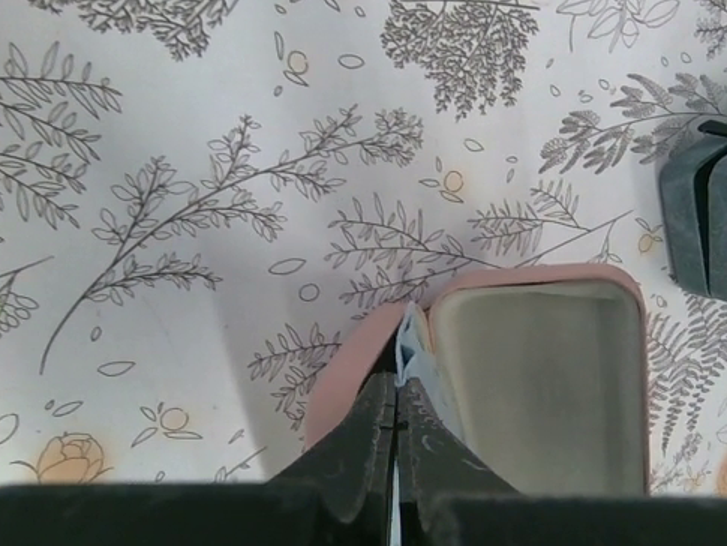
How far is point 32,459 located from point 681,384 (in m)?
0.284

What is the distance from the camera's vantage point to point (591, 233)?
23.4 centimetres

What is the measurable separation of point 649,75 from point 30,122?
0.215 meters

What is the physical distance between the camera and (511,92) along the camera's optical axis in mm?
203

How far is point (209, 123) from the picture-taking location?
6.40 inches

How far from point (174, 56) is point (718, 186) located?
0.653 feet

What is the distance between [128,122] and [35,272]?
4.4 cm

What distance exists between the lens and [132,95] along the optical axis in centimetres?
15.3

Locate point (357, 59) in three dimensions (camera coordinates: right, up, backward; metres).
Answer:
(-0.001, 0.063, -0.177)

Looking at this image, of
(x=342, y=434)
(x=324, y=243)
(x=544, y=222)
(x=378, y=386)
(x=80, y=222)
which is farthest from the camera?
(x=544, y=222)

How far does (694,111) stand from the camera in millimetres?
246

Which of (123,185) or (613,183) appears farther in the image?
(613,183)

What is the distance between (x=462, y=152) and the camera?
0.654ft

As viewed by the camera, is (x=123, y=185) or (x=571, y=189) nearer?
(x=123, y=185)

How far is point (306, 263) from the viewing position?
7.22 inches

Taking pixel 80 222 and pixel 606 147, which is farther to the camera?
pixel 606 147

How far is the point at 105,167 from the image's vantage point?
0.505 feet

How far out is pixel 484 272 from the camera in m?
0.204

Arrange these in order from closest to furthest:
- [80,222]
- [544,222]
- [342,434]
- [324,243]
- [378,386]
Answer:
[342,434]
[378,386]
[80,222]
[324,243]
[544,222]

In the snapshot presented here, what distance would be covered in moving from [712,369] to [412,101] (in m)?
0.229

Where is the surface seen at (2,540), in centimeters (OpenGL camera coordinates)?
(-2.0, -1.5, -3.2)

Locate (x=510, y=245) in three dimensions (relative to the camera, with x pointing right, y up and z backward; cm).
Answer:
(5.5, 1.0, -21.7)
